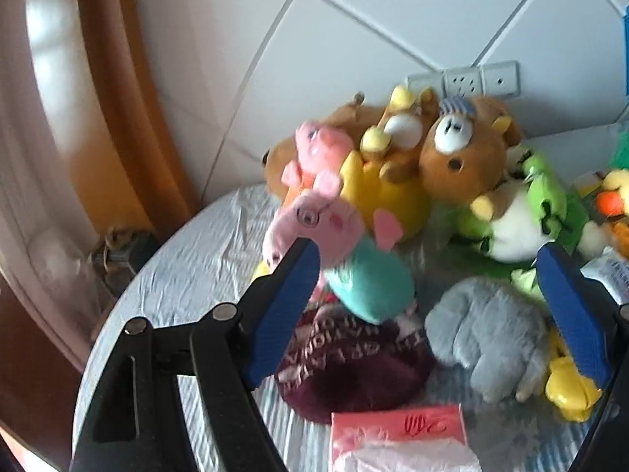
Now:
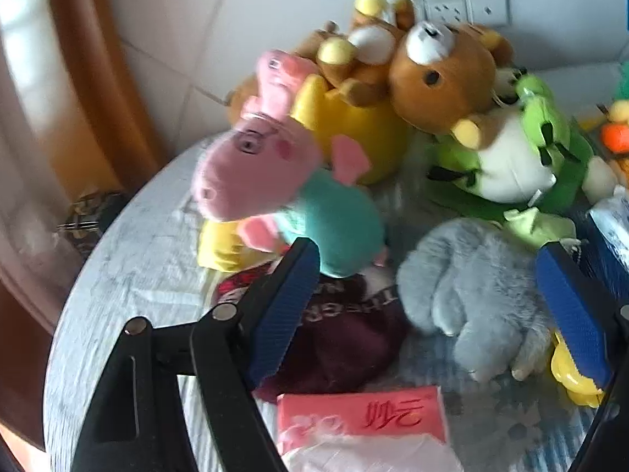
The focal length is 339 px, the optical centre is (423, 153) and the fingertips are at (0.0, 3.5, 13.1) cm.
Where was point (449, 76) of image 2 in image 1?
[468, 162]
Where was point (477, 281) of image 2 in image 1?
[490, 326]
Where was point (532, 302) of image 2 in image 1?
[531, 340]
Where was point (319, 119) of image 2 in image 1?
[359, 192]
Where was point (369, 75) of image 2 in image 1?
[401, 157]
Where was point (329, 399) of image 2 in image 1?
[373, 415]
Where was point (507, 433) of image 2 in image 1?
[512, 442]
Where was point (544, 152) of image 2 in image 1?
[544, 222]
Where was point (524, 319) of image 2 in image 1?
[525, 354]
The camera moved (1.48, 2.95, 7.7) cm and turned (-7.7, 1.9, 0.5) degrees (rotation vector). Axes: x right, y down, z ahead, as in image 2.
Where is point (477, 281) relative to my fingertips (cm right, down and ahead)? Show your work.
Match in image 1: (490, 326)
Lens distortion: too large to triangulate
Estimated depth ~ 23.6 cm
Right of the camera ~ 4.0 cm
Down from the camera ~ 9.4 cm
Offset = (right, down, depth) - fingertips = (4.0, 9.4, 23.6) - (0.0, 3.5, 13.1) = (4.0, 5.9, 10.5) cm
Between the fingers? no
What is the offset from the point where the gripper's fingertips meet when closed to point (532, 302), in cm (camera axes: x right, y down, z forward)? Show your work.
Match in image 1: (531, 340)
Lens distortion: too large to triangulate
Estimated depth ~ 21.9 cm
Right of the camera ~ 7.8 cm
Down from the camera ~ 10.7 cm
Offset = (right, down, depth) - fingertips = (7.8, 10.7, 21.9) - (0.0, 3.5, 13.1) = (7.8, 7.2, 8.8) cm
Between the fingers? no
